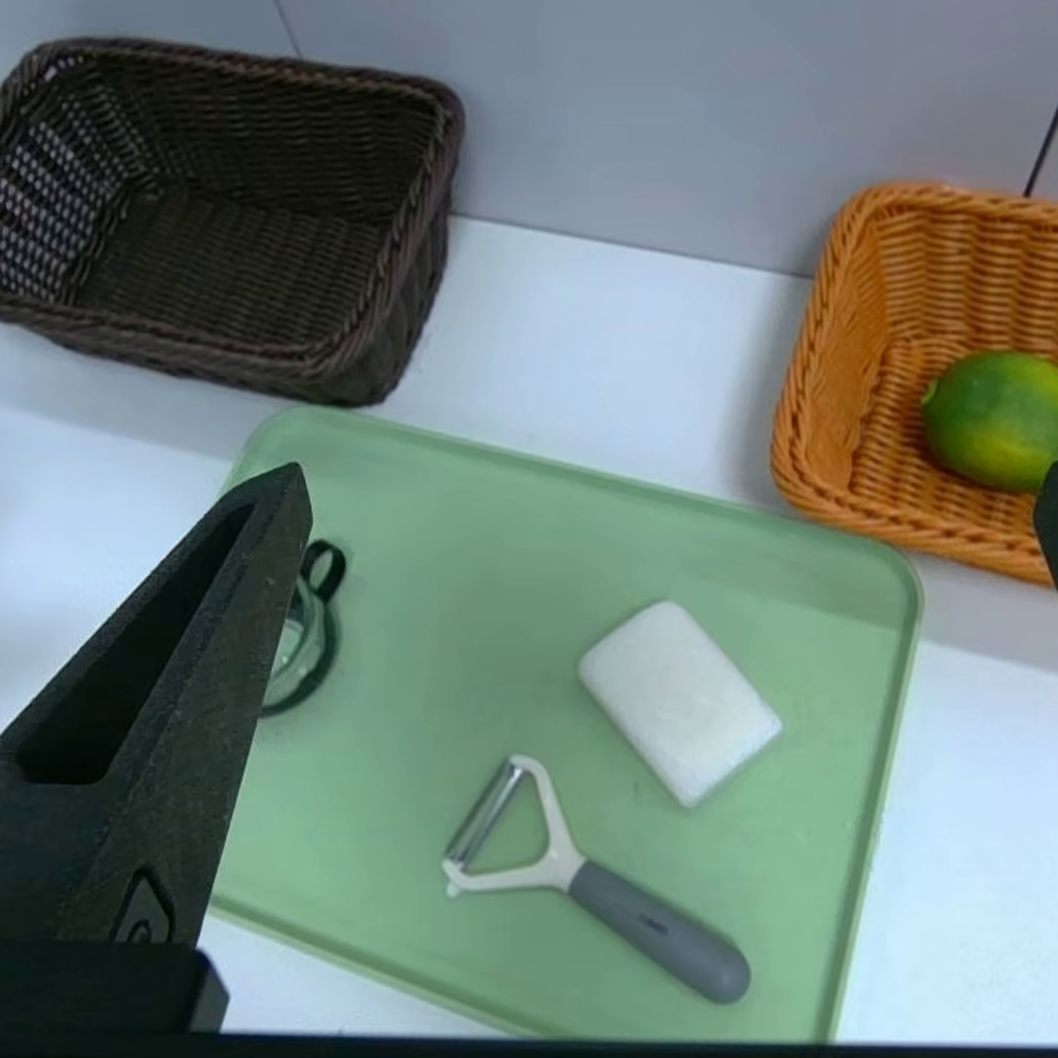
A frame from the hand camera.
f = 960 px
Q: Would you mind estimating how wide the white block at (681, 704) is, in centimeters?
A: About 6 centimeters across.
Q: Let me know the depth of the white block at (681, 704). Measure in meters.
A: Looks like 0.44 meters.
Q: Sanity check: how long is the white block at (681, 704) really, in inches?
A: Maybe 3 inches.
